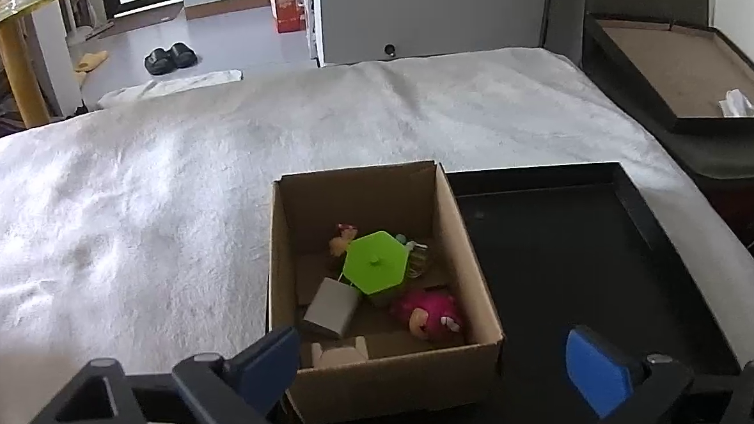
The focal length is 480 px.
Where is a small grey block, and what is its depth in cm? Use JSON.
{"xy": [331, 308], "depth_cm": 38.3}
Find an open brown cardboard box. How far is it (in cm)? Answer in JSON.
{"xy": [389, 378], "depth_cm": 29.3}
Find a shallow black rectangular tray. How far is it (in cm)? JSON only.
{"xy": [632, 203], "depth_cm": 51.4}
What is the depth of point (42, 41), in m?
1.208
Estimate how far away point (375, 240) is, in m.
0.388
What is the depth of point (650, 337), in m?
0.400
